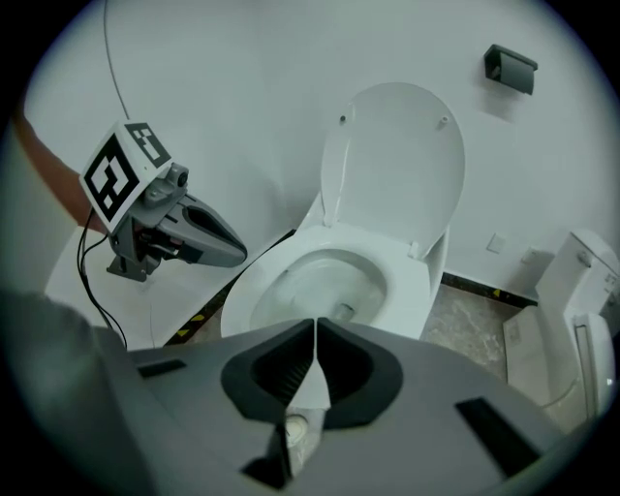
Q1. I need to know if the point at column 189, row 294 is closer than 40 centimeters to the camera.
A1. nope

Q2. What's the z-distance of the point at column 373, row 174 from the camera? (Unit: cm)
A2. about 34.1 centimeters

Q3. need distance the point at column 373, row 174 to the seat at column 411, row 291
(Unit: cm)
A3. about 29.2 centimeters

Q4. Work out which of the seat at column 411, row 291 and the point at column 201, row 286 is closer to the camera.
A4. the seat at column 411, row 291

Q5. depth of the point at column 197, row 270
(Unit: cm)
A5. about 57.4 centimeters

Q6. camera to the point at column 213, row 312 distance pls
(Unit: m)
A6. about 0.652 meters

